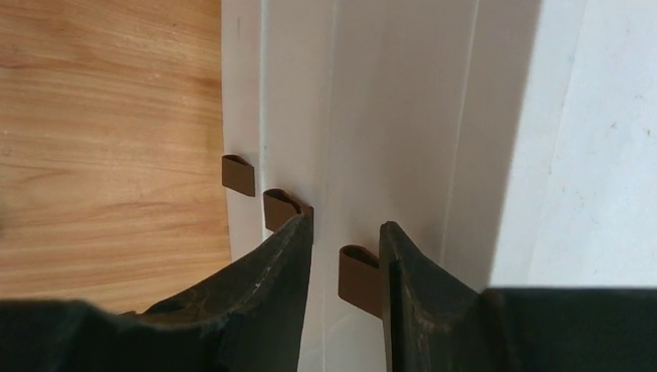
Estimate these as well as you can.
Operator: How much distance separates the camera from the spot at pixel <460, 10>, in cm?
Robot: The camera is 11.6 cm from the spot at pixel <460, 10>.
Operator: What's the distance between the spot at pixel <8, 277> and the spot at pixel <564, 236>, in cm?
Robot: I get 32.1 cm.
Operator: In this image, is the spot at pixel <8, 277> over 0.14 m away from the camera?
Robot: yes
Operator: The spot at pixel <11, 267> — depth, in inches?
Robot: About 11.3 in.
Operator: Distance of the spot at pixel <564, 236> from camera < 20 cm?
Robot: yes
